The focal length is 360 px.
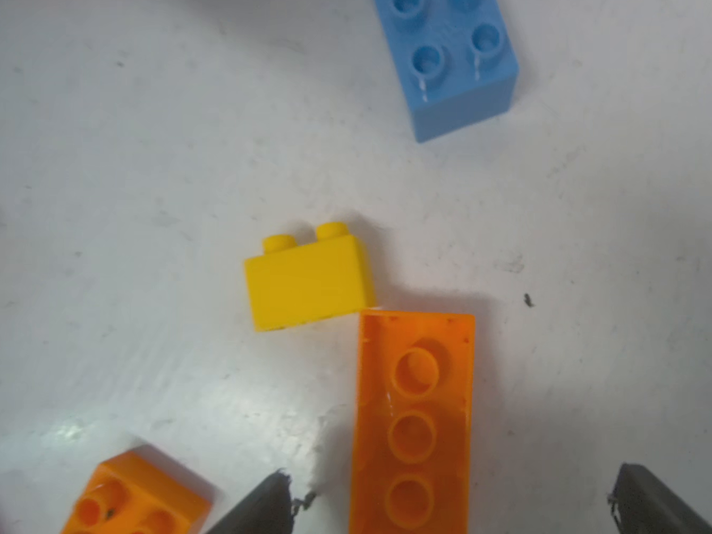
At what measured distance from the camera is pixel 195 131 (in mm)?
130

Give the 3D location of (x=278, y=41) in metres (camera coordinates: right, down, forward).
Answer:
(-0.024, -0.069, 0.127)

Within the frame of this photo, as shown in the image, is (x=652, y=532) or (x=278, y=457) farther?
(x=278, y=457)

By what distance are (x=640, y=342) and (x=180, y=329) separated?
0.466 ft

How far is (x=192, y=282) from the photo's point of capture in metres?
0.125

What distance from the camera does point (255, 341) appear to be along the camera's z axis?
0.118 metres

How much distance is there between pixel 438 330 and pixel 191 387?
0.259 ft

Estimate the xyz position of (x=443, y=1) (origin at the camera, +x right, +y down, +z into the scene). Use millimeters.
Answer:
(25, -70, 100)

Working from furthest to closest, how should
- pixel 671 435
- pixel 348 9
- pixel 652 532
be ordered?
1. pixel 348 9
2. pixel 671 435
3. pixel 652 532

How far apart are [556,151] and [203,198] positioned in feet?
0.372

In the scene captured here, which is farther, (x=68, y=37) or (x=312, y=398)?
(x=68, y=37)

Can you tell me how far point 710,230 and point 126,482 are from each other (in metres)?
0.185

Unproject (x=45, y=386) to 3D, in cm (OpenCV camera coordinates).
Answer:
(-9.3, 3.5, 13.1)

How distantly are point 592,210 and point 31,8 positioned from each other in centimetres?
19.4

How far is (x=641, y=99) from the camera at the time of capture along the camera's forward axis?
9.9 cm

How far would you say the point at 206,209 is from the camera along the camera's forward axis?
0.126 metres

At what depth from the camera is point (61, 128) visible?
0.139 m

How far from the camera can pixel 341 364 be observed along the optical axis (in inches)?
4.40

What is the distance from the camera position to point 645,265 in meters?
0.094

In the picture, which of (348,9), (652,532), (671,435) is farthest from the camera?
(348,9)

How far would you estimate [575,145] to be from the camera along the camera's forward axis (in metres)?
0.103

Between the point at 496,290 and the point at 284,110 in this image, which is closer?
the point at 496,290

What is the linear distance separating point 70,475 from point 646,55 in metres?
0.217
